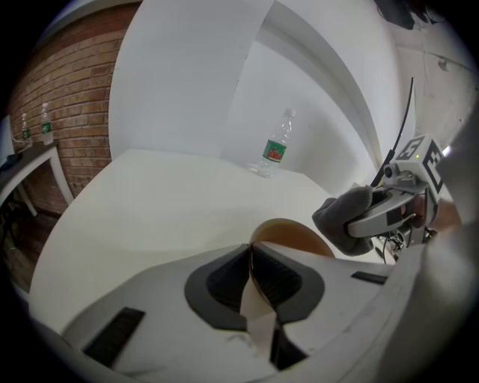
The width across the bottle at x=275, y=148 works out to 58 mm.
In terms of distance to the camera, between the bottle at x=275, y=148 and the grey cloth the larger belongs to the bottle.
